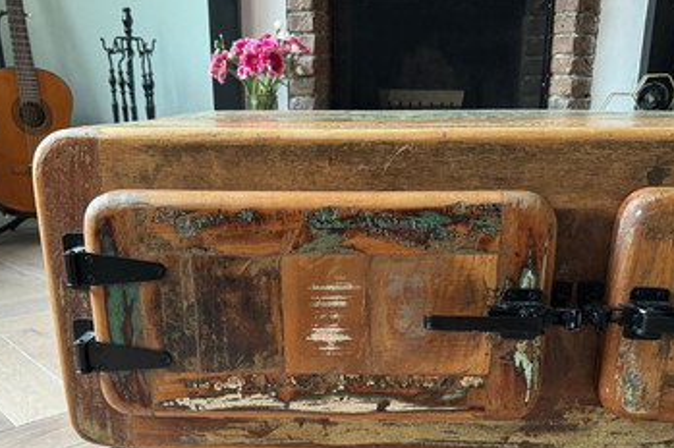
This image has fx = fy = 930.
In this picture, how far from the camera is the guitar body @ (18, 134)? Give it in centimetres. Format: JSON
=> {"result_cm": 285.0}
